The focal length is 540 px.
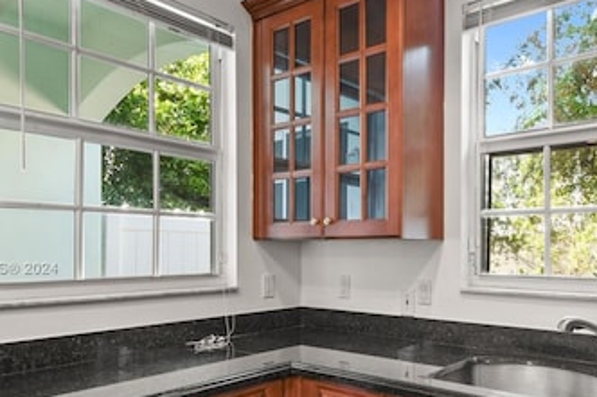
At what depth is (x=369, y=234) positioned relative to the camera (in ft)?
7.14

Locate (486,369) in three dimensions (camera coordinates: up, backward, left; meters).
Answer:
(-0.66, -1.93, -0.72)

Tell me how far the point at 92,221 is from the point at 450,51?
162 cm

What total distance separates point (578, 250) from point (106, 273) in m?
1.86

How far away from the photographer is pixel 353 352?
209 cm

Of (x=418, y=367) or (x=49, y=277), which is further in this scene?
(x=49, y=277)

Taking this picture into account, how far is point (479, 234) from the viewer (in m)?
2.22

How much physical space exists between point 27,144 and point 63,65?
343 millimetres

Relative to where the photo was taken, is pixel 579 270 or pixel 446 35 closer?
pixel 579 270

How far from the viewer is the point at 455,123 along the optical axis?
230 cm

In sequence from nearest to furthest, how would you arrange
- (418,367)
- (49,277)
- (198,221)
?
1. (418,367)
2. (49,277)
3. (198,221)

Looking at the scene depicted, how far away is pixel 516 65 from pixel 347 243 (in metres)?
1.13

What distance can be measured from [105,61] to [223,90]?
529 millimetres

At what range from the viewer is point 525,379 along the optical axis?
1855 millimetres

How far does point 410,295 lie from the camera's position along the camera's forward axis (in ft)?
7.86

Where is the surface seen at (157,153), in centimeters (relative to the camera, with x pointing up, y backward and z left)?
(17, -248, 57)

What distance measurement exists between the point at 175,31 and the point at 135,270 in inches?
40.8

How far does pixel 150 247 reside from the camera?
95.1 inches

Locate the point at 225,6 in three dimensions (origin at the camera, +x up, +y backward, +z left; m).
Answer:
(0.87, -2.74, 0.30)

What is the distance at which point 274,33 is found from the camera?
268 centimetres

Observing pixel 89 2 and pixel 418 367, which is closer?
pixel 418 367

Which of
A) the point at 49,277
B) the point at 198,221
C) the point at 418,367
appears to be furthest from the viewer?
the point at 198,221

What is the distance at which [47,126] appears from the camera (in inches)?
86.2
